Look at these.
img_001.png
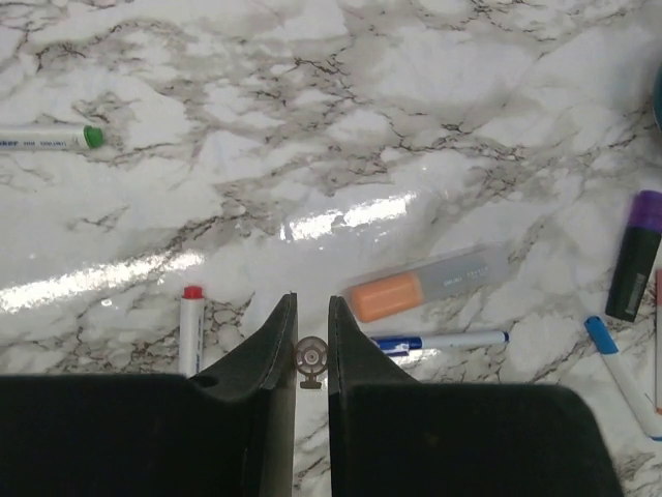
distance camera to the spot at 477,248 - 0.296 m.
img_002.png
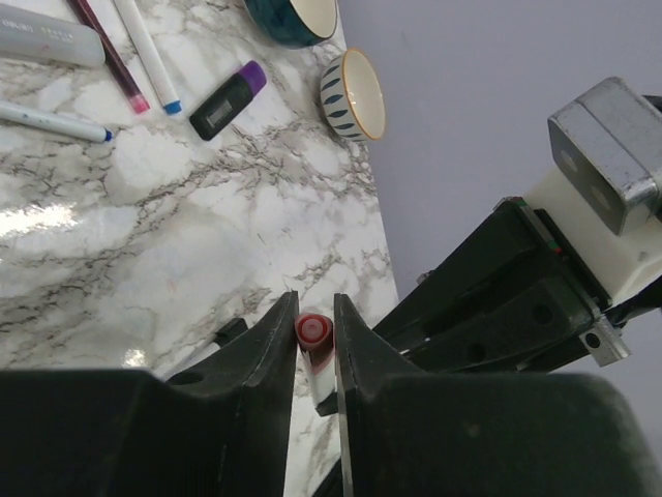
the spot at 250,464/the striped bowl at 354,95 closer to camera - The spot at 250,464.
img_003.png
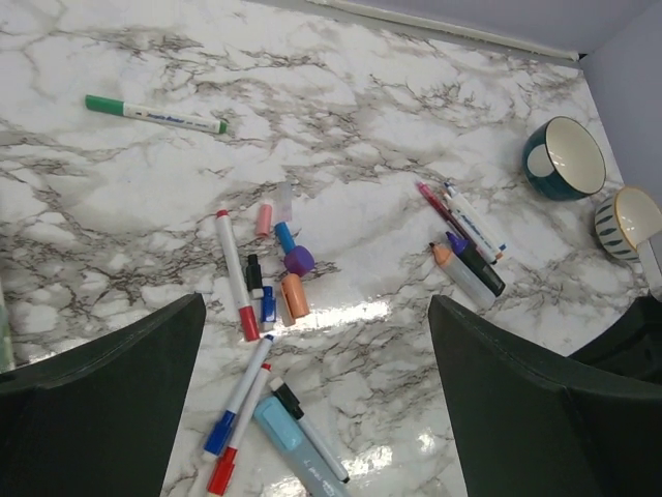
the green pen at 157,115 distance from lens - 0.377 m.
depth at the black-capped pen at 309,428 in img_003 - 0.353 m.
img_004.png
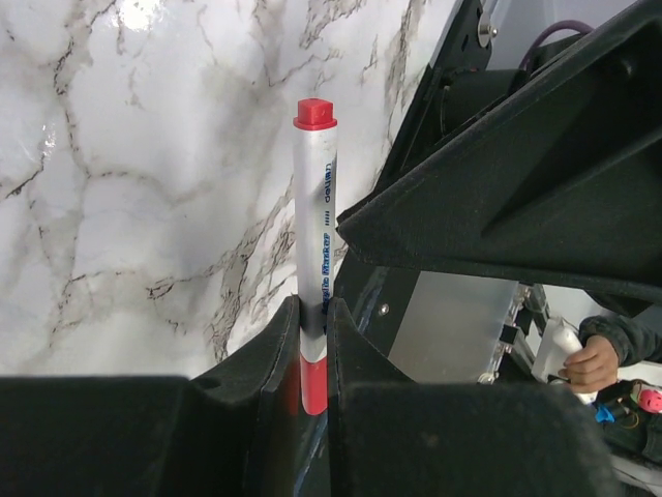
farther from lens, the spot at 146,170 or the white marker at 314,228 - The spot at 146,170.
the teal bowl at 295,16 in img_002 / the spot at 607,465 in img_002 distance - 0.412 m.
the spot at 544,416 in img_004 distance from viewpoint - 0.032 m.
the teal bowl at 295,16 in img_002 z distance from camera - 0.365 m.
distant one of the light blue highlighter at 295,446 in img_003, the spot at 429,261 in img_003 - The spot at 429,261 in img_003.
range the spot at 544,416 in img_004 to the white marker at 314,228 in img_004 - 0.097 m.
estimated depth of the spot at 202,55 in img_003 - 0.424 m.
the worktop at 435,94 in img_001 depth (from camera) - 0.286 m.
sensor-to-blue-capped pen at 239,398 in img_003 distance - 0.337 m.
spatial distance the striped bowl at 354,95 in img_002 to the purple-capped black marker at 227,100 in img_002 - 0.206 m.
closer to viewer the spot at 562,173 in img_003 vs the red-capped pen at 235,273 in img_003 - The red-capped pen at 235,273 in img_003.
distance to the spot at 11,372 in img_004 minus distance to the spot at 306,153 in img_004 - 0.034 m.
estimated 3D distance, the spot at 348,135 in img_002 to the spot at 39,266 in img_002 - 0.368 m.
